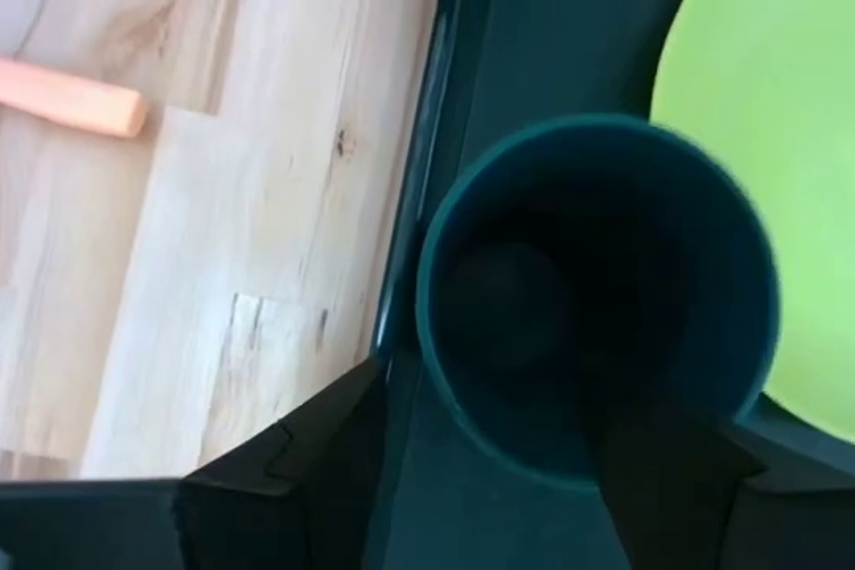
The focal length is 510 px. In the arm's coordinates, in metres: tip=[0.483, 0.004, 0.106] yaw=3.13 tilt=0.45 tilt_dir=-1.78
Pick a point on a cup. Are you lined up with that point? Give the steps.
Cup: at (604, 285)
Where the gripper would land: (437, 358)
Error right in the picture ≈ 0.059 m
Error up in the picture ≈ 0.028 m
Picture right, in the arm's axes = (cos(yaw), sin(yaw)) = (cos(3.13), sin(3.13)) = (-1.000, 0.012)
Picture up, in the arm's axes = (-sin(yaw), cos(yaw)) = (-0.012, -1.000)
Move = error right * picture right + error up * picture up = 0.059 * (-1.000, 0.012) + 0.028 * (-0.012, -1.000) = (-0.059, -0.027) m
Target = tip + move = (0.483, 0.004) + (-0.059, -0.027) = (0.424, -0.023) m
Distance to move = sqrt((-0.059)^2 + (-0.027)^2) = 0.065 m
Lined up (within 0.02 m)? 0.065 >= 0.02, so no
